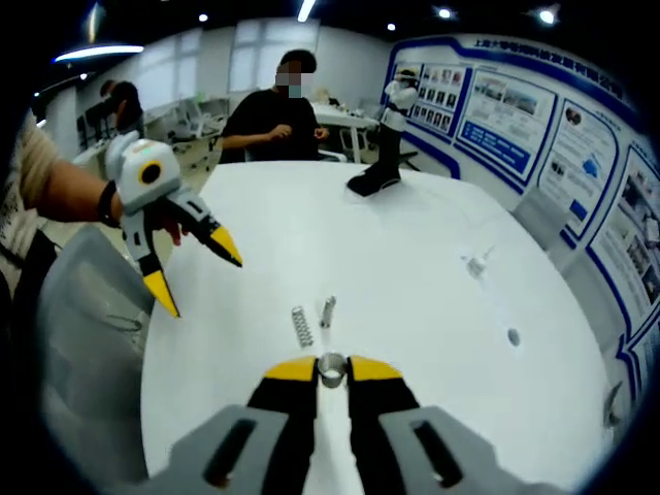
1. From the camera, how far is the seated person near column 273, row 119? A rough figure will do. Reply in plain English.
Roughly 0.88 m.
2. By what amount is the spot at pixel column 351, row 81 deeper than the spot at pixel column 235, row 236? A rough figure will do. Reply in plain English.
2.92 m.
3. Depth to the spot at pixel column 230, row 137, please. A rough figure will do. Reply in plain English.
About 0.87 m.
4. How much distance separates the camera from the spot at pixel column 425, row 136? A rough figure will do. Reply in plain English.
Its depth is about 2.72 m.
